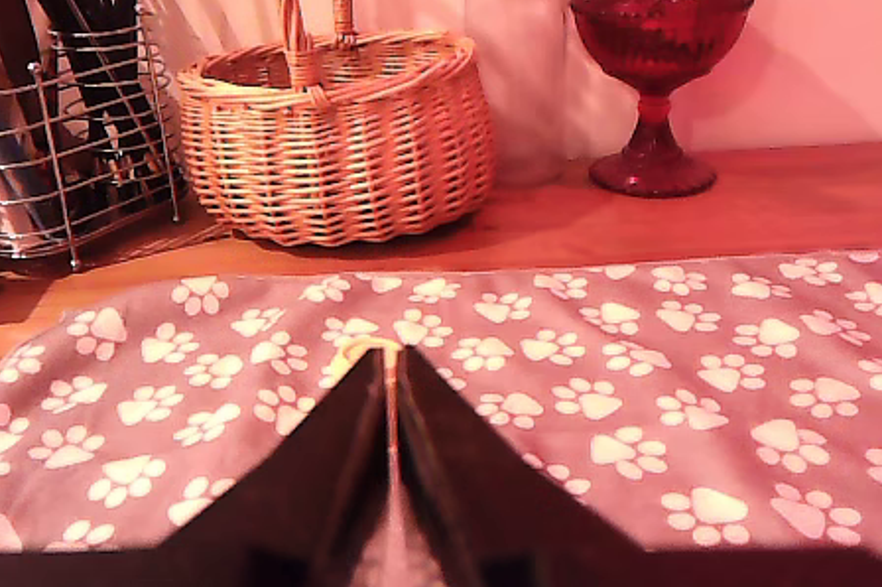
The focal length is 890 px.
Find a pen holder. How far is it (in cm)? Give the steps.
Pixel: (91, 115)
Endpoints: (47, 52), (99, 238)
Size in the image = sqrt((99 - 47)^2 + (238 - 52)^2) = 193 px
Actual size ≈ 13.4 cm
Distance = focal length * actual size / size in the image = 890 * 13.4 / 193 = 61.8 cm
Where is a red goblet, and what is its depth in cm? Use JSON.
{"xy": [650, 40], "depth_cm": 61.1}
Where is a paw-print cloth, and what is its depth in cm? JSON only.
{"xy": [768, 396], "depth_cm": 42.0}
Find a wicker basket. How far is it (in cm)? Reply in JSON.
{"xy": [349, 138], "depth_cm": 55.5}
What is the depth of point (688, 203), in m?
0.641
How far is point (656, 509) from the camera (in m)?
0.359
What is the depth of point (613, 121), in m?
0.716
